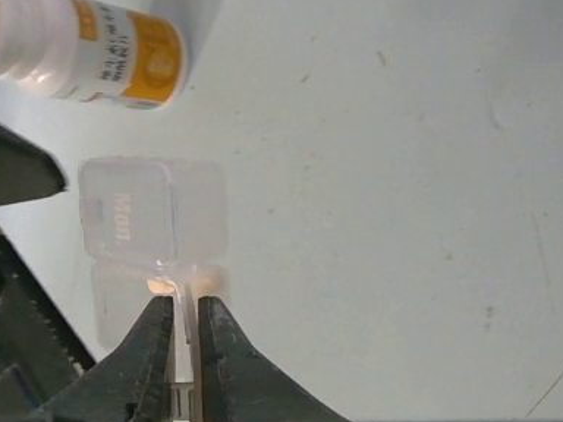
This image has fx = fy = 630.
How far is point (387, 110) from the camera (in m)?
0.256
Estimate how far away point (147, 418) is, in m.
0.076
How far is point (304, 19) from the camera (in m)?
0.283
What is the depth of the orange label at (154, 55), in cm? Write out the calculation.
Physical size ≈ 4.1 cm
Edge pixels: (152, 100), (156, 18)
Size in pixels = √((156 − 152)² + (100 − 18)²) = 82 px
Depth = focal length × physical size ÷ size in pixels = 630 × 4.1 ÷ 82 = 31.5 cm
